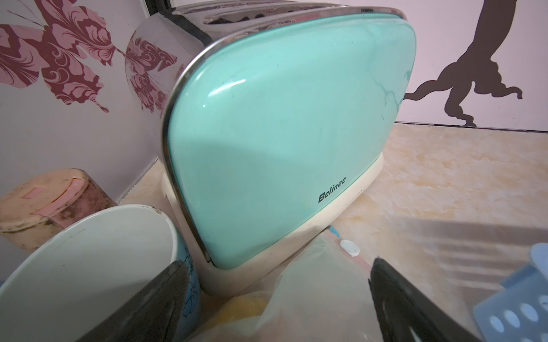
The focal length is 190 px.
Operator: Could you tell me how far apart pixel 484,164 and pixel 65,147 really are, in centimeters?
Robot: 60.8
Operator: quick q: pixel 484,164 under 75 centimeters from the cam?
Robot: yep
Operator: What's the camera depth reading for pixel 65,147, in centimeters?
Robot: 23.4
